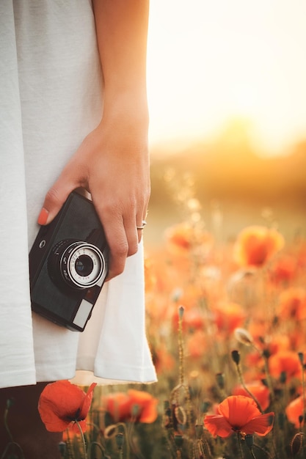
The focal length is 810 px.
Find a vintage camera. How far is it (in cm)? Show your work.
Position in the image: (69, 265)
Endpoints: (60, 323), (79, 194)
Span in pixels = sqrt((79 - 60)^2 + (323 - 194)^2) = 130 px
Actual span ≈ 11.6 cm
Depth = focal length * actual span / span in pixels = 810 * 11.6 / 130 = 72.3 cm
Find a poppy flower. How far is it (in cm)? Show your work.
Position in the image: (238, 418)
Endpoints: (204, 418), (273, 418)
Span in pixels = 273 - 204 = 69 px
Actual span ≈ 6.3 cm
Depth = focal length * actual span / span in pixels = 810 * 6.3 / 69 = 74.0 cm
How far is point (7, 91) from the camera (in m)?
0.679
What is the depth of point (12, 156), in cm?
67.5
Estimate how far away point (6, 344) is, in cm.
65.3
